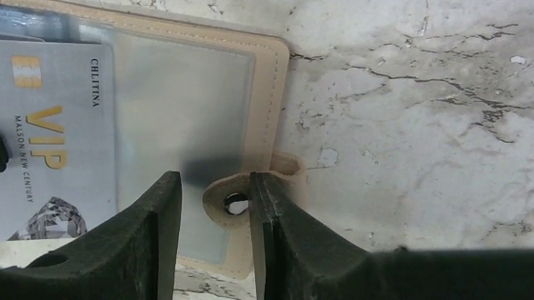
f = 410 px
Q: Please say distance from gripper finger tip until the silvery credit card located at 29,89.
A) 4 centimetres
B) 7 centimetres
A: B
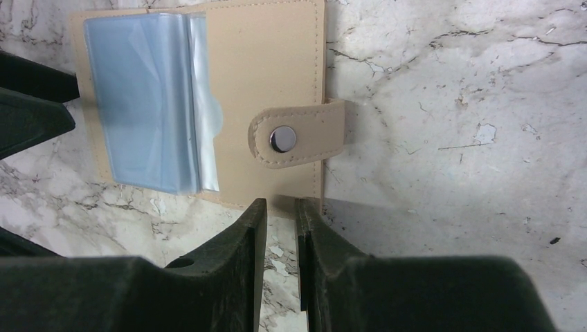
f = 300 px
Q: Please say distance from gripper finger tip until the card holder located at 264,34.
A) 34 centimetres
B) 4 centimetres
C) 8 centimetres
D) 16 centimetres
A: C
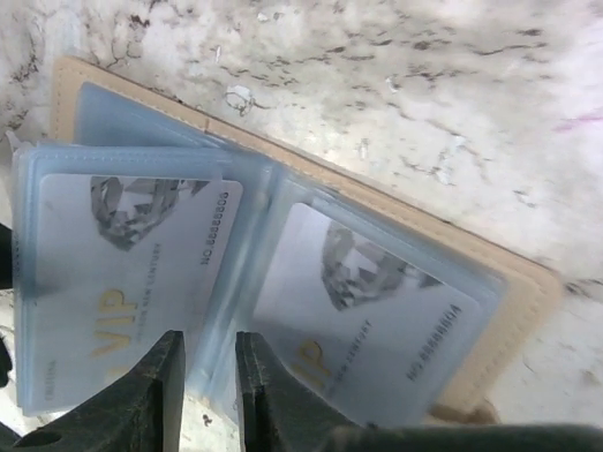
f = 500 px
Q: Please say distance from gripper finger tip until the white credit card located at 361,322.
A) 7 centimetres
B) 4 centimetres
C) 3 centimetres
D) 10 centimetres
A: B
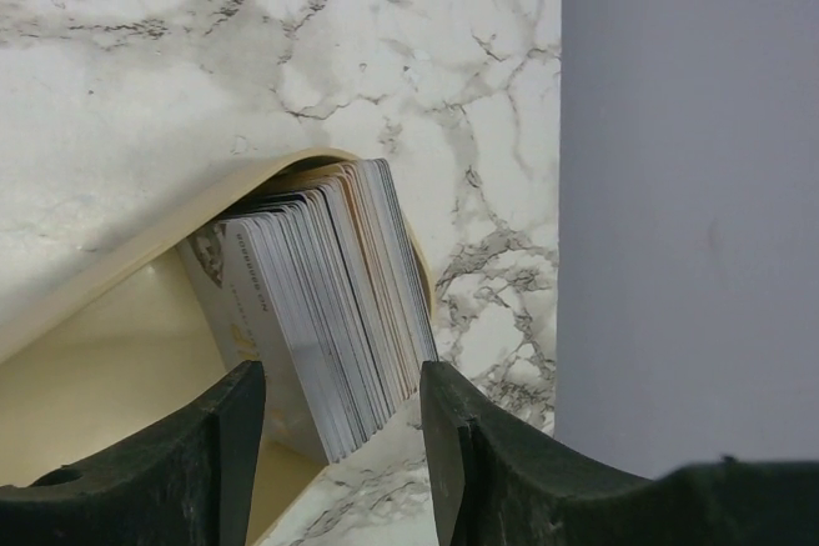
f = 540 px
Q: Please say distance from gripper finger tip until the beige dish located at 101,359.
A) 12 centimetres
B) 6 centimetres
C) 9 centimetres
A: C
